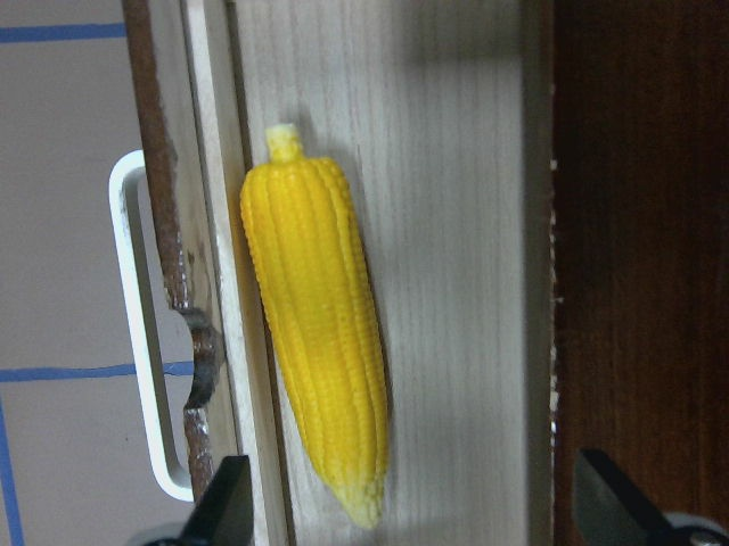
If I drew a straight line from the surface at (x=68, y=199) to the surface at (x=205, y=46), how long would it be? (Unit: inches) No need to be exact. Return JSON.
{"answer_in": 9}

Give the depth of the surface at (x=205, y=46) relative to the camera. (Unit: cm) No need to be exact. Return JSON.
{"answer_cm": 21}

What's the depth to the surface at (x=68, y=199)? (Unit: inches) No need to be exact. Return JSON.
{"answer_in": 15}

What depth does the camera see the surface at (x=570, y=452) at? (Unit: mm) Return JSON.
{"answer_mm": 187}

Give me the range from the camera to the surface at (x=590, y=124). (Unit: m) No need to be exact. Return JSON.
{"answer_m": 0.17}

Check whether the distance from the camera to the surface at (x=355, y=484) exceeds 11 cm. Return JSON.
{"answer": true}

